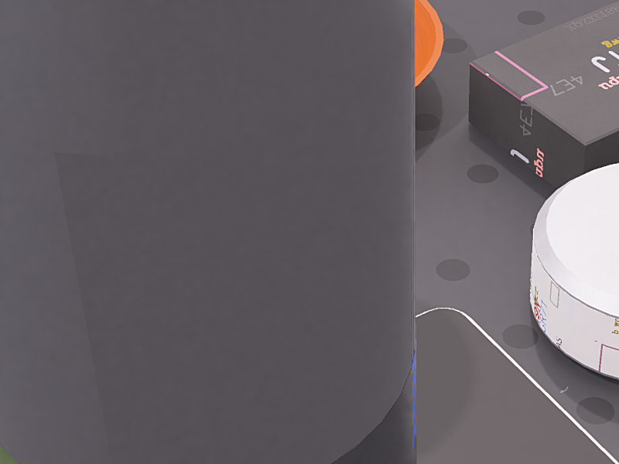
Depth reading at the point at [167, 87] in cm? Answer: 22.2
What is the distance between the camera and the point at [559, 41] in cm? Answer: 61.4
Can you tell how far the point at [469, 358] is from the camera in cm? Answer: 50.8
Report the depth difference of the point at [450, 219] with respect to the point at [345, 223]. Measure in cm. Answer: 32.9
Answer this for the image: the point at [58, 208] closer to the camera than the point at [591, 190]? Return a boolean. Answer: True
Between the point at [167, 87] and the point at [559, 41], what's the distance in cm? Answer: 41.3
